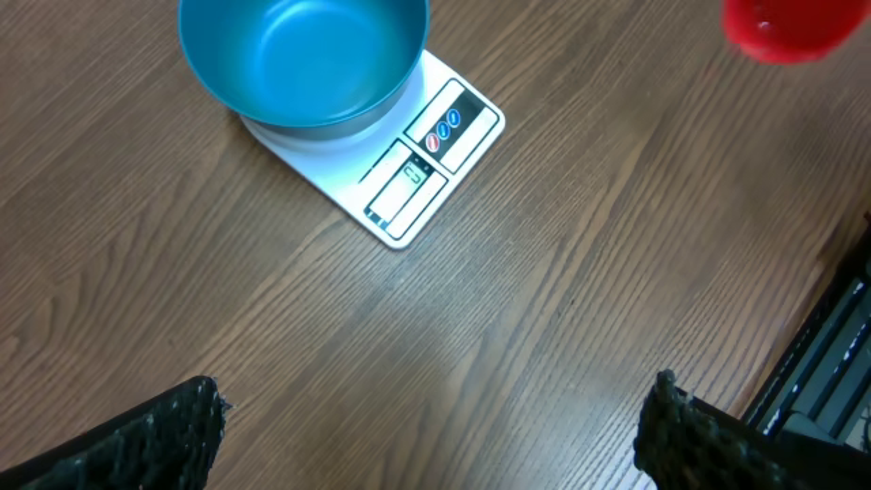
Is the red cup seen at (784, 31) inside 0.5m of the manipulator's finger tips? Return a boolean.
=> true
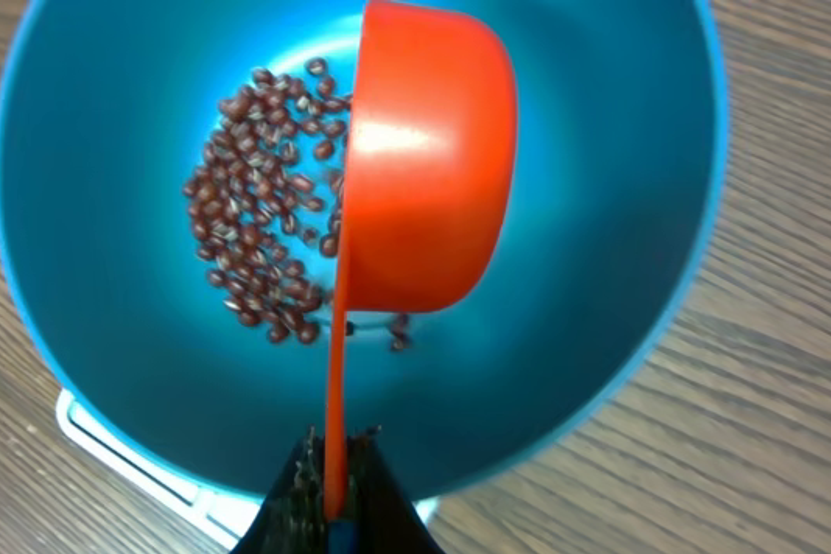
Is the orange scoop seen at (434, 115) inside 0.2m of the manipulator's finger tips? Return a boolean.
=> true
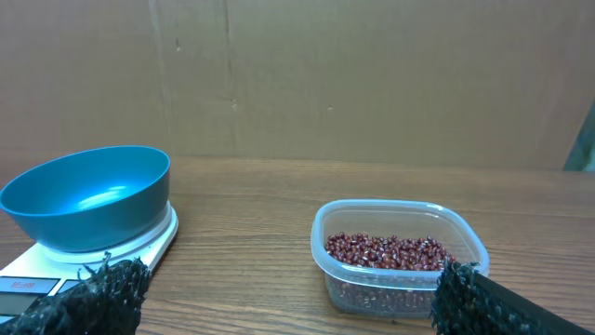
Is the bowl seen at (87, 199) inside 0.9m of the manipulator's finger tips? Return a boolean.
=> true
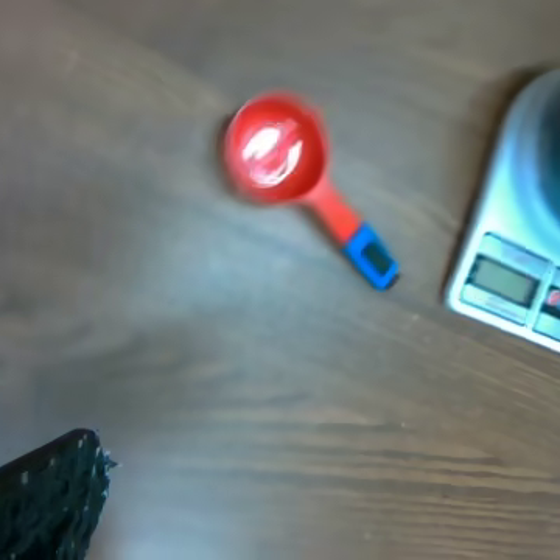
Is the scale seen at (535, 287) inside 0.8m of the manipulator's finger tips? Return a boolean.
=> true
